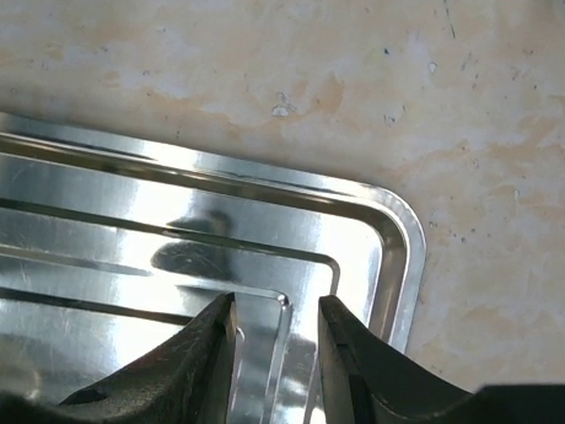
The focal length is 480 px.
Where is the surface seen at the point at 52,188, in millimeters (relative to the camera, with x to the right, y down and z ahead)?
(-111, -11, 234)

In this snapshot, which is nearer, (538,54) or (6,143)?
(6,143)

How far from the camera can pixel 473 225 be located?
0.263 metres

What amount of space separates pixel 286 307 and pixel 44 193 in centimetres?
13.2

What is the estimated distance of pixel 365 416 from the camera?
72 millimetres

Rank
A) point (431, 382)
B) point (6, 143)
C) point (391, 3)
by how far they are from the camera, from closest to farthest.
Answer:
1. point (431, 382)
2. point (6, 143)
3. point (391, 3)

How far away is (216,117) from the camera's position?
0.243 meters

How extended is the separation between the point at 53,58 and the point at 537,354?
30.4 centimetres

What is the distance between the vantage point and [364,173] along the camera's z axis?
254mm

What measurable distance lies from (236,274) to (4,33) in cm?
15.7

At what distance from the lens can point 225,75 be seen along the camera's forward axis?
0.243 metres

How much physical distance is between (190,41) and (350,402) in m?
0.204

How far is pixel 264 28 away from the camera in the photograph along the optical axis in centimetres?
24.4

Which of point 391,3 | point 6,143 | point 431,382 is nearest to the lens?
point 431,382

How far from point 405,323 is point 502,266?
68 millimetres

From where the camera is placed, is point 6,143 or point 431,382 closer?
point 431,382

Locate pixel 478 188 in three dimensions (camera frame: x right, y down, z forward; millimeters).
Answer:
(107, -13, 262)

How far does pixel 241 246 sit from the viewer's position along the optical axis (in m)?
0.247

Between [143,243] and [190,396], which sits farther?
[143,243]

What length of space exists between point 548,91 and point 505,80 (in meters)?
0.026

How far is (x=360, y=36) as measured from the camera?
250 millimetres

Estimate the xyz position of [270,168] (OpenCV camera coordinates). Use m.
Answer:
(-0.006, -0.021, 0.239)

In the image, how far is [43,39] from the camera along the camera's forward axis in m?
0.232
